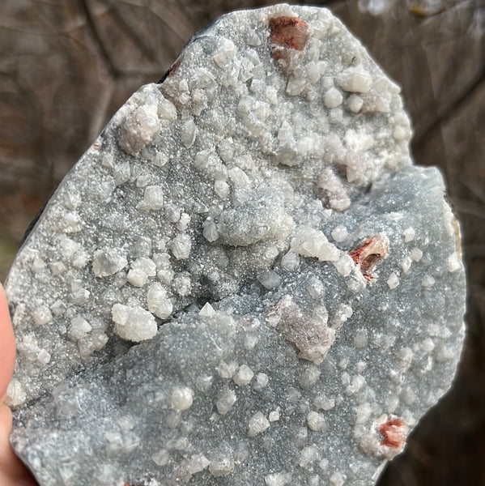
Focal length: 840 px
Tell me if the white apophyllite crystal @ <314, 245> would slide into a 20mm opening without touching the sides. yep
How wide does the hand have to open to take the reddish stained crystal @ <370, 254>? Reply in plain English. Close to 6mm.
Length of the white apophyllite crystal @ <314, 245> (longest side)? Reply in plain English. 12mm.
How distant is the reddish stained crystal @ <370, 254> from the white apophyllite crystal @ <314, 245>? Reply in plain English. They're about 15mm apart.
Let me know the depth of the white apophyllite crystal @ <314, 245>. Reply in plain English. I'd say 205mm.
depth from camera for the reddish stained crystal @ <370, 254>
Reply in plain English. About 210mm.
